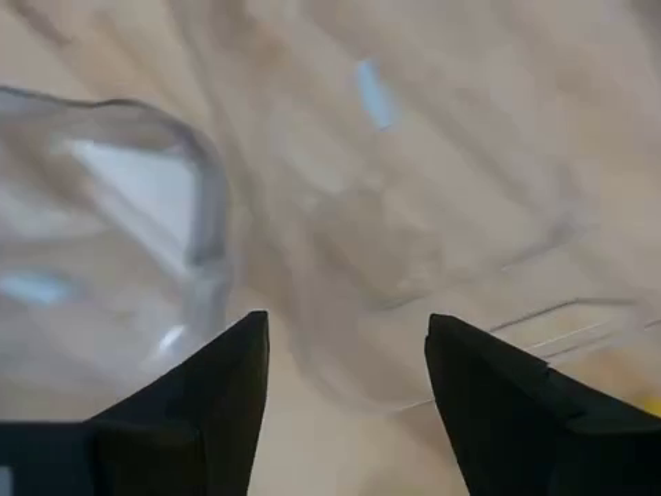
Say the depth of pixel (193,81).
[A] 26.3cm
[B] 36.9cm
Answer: [A] 26.3cm
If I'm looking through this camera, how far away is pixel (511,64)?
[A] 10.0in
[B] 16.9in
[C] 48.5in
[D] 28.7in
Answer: [A] 10.0in
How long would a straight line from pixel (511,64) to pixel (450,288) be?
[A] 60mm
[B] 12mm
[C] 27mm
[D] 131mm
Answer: [D] 131mm
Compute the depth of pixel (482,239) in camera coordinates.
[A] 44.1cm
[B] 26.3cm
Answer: [B] 26.3cm
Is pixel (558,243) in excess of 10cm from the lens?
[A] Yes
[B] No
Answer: [A] Yes
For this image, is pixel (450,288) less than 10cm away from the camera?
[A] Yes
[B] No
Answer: [B] No
